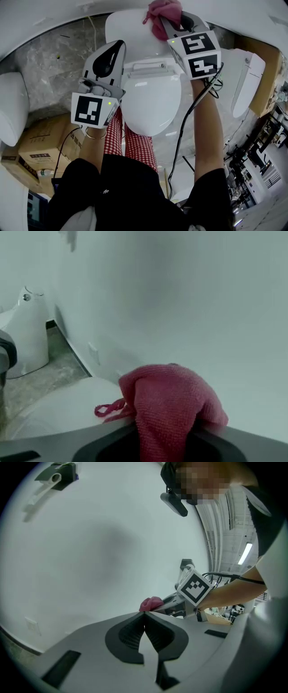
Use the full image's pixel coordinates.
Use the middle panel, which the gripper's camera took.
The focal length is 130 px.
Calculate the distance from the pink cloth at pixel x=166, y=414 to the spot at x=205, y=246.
~20.6 cm.
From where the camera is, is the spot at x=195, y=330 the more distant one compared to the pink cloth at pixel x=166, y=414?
Yes.
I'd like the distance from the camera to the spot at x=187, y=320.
~21.2 cm.
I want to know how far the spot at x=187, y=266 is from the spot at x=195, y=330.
~10.3 cm.
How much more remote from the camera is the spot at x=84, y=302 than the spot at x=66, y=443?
~48.2 cm.
